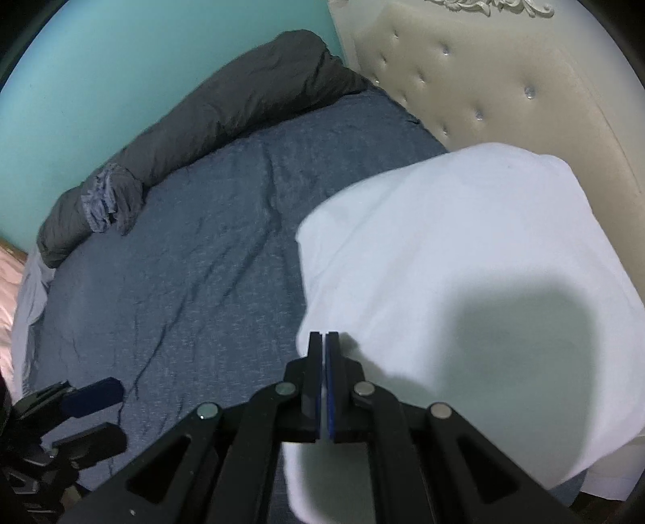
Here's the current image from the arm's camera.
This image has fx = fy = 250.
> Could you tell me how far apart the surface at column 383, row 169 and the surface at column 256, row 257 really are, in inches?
12.7
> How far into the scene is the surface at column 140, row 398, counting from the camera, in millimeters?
389
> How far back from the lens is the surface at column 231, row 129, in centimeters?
73.2
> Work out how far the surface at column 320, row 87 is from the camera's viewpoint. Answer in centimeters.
68.0
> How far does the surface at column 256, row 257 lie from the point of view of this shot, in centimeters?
48.1
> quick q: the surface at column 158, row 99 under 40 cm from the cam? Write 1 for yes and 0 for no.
0
